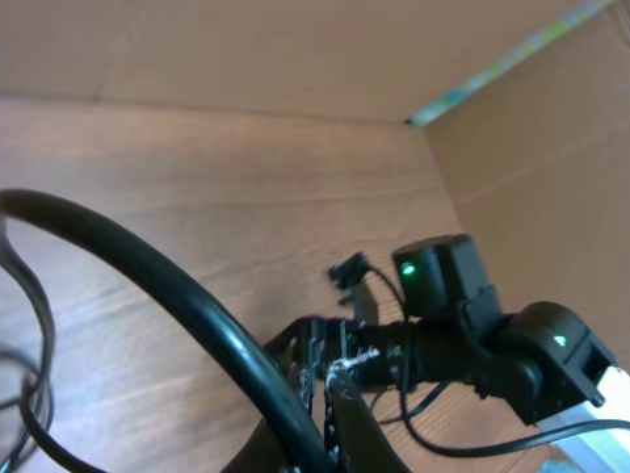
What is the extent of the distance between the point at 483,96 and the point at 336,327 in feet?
2.47

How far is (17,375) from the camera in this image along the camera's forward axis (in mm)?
428

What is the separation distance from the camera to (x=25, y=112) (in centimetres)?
51.7

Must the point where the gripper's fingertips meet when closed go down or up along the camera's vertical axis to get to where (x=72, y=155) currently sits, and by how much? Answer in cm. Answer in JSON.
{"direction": "up", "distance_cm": 13.4}

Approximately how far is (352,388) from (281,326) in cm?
55.8

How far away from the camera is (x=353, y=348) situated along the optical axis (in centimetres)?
39.2

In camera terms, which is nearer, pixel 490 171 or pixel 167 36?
pixel 167 36

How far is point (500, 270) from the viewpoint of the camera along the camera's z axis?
0.95 meters

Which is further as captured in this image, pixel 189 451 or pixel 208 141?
pixel 208 141

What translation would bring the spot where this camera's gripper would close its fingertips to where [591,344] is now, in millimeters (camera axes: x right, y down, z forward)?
(207, 48, 219)

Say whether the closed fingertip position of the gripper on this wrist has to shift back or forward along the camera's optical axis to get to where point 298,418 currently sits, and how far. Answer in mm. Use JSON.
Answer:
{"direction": "back", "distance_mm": 27}

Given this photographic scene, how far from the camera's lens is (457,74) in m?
0.85

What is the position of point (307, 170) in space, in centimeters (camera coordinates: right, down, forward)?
(-1.2, -11.9, 76.8)

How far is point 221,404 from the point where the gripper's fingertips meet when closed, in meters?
0.49

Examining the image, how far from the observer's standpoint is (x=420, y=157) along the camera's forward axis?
3.301 feet

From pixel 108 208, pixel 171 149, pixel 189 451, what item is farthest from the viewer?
pixel 171 149

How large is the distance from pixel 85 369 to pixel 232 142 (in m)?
0.39

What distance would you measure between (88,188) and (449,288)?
44.3 centimetres

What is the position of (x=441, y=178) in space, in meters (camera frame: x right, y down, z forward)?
(0.309, -0.142, 1.031)

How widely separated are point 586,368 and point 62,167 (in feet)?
1.89

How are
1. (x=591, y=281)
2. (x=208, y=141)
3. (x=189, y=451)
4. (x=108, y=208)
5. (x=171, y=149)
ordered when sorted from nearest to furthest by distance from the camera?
(x=189, y=451), (x=108, y=208), (x=171, y=149), (x=208, y=141), (x=591, y=281)

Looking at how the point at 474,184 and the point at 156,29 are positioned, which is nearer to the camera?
the point at 156,29

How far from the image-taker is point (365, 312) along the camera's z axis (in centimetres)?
43.1

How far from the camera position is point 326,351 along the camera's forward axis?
388 mm

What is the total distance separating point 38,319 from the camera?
1.473 feet

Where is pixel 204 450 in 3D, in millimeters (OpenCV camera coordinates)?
(-131, 253, 505)

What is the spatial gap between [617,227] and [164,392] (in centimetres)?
80.7
